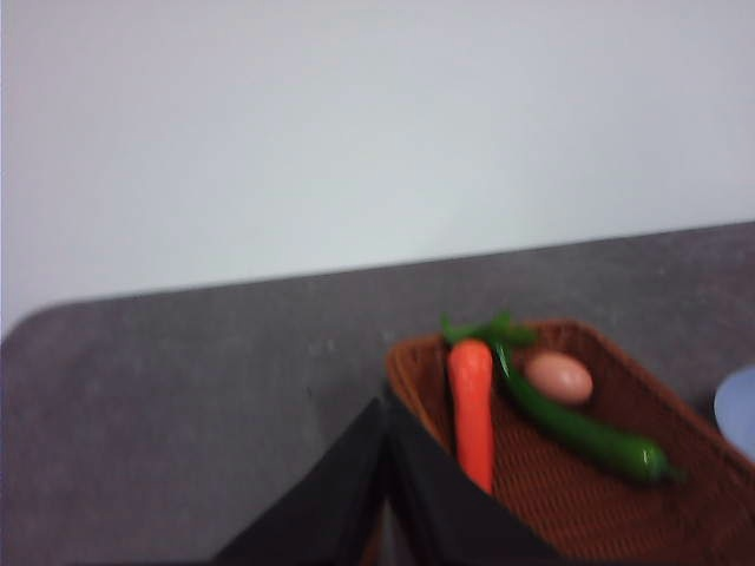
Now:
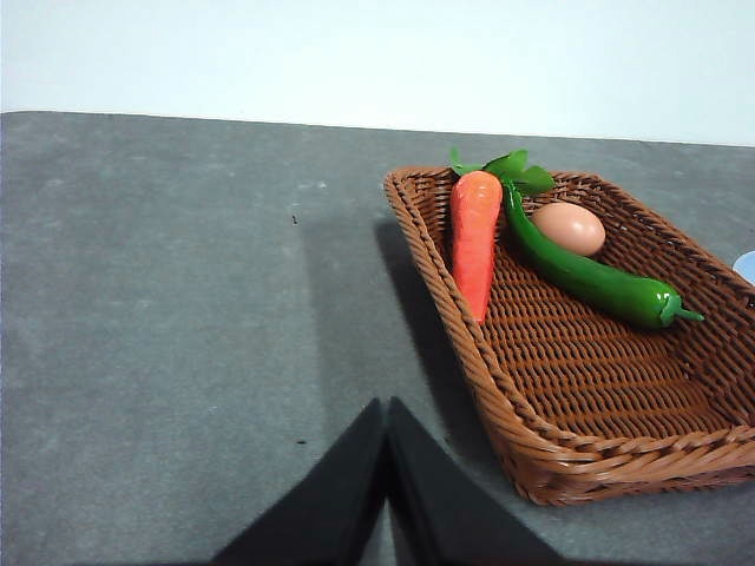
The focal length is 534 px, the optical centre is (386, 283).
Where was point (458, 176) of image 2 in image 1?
[450, 345]
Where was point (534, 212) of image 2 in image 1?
[525, 366]
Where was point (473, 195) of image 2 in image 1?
[466, 368]
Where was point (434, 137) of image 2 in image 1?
[428, 267]
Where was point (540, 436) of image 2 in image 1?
out of view
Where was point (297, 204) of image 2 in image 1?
[310, 373]
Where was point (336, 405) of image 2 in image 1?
out of view
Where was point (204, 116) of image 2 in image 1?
[218, 282]
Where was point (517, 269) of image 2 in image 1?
[516, 425]
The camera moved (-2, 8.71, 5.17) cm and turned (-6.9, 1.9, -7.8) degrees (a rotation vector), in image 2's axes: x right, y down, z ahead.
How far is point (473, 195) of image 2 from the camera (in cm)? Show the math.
In image 1: (466, 368)
Lens distortion: small
With the camera's turn undone = (466, 368) rotated by (6.9, -1.9, 7.8) degrees = (439, 312)
Disparity in y = 312 - 195 = 117 px
Pixels from centre = 312 - 283 = 29 px
Depth = (focal length * move down - pixels from centre * move ahead) / disparity = (534 * 8.71 - 29 * 5.17) / 117 = (4651.14 - 149.93) / 117 = 4501.21 / 117 = 38.5 cm
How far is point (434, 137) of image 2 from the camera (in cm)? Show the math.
In image 1: (428, 267)
Lens distortion: small
With the camera's turn undone = (428, 267) rotated by (6.9, -1.9, 7.8) degrees = (417, 207)
Disparity in y = 207 - 137 = 70 px
Pixels from centre = 207 - 283 = -76 px
Depth = (focal length * move down - pixels from centre * move ahead) / disparity = (534 * 8.71 - (-76) * 5.17) / 70 = (4651.14 - (-392.92)) / 70 = 5044.06 / 70 = 72.1 cm
